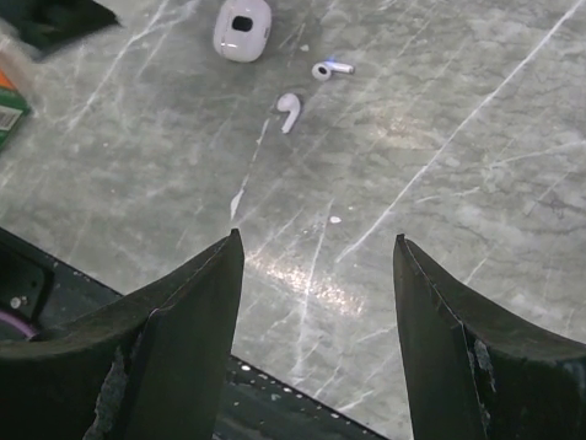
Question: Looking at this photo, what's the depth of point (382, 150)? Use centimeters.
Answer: It's roughly 36.3 cm from the lens.

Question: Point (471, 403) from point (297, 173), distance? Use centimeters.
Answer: Straight line: 33.0 cm.

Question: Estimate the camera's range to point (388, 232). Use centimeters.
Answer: Approximately 35.9 cm.

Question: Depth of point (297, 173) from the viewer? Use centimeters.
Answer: Maybe 38.8 cm.

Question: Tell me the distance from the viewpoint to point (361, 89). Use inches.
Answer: Around 14.5 in.

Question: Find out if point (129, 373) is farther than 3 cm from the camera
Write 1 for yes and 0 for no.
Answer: 1

